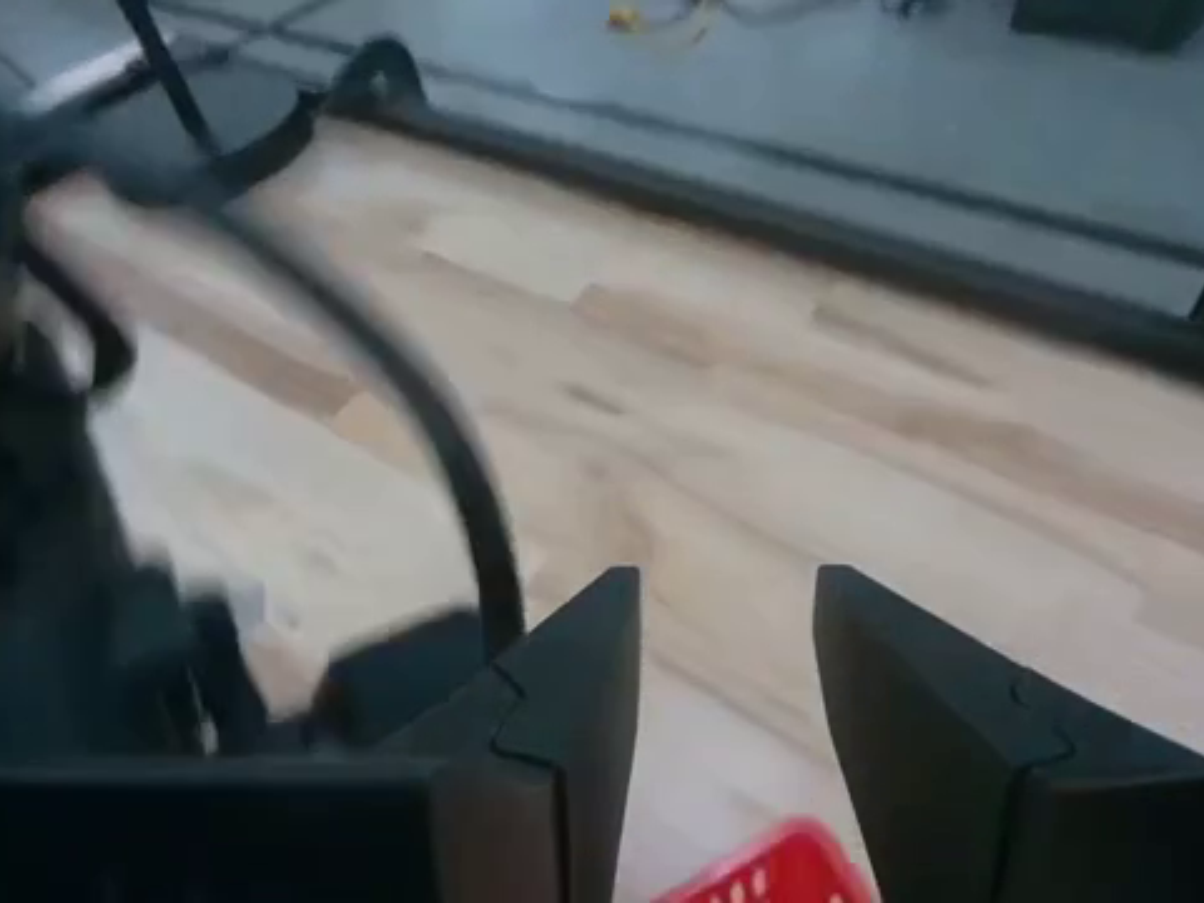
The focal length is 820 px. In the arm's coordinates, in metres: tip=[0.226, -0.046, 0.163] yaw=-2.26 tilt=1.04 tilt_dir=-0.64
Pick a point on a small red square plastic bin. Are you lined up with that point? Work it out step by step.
Small red square plastic bin: at (791, 869)
Where the gripper would land, going straight down: (731, 848)
Error right in the picture ≈ 0.016 m
Error up in the picture ≈ -0.004 m
Picture right, in the arm's axes = (cos(yaw), sin(yaw)) = (cos(-2.26), sin(-2.26)) = (-0.636, -0.772)
Picture up, in the arm's axes = (-sin(yaw), cos(yaw)) = (0.772, -0.636)
Move = error right × picture right + error up × picture up = 0.016 × (-0.636, -0.772) + (-0.004) × (0.772, -0.636) = (-0.013, -0.010) m
Target = tip + move = (0.226, -0.046) + (-0.013, -0.010) = (0.213, -0.056) m
Distance to move = √((-0.013)² + (-0.010)²) = 0.016 m
Lined up (within 0.02 m)? 0.016 < 0.02, so yes
